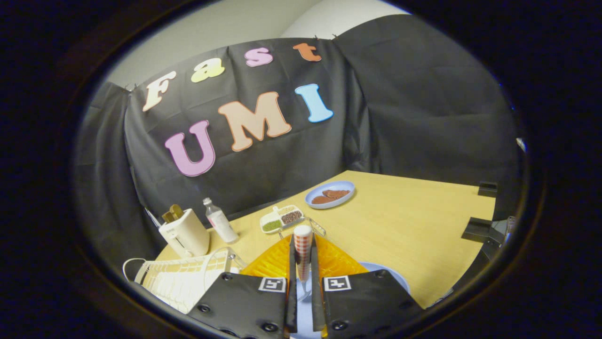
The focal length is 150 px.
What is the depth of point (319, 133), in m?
0.932
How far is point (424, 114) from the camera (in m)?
0.644
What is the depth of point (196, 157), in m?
0.685
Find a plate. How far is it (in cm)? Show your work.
Position in the image: (337, 185)
Edge pixels: (305, 201), (354, 189)
Apparent size = sqrt((354 - 305)^2 + (201 - 189)^2) = 50 px
Real size: about 20.8 cm
Depth = focal length * real size / apparent size = 150 * 20.8 / 50 = 62.4 cm
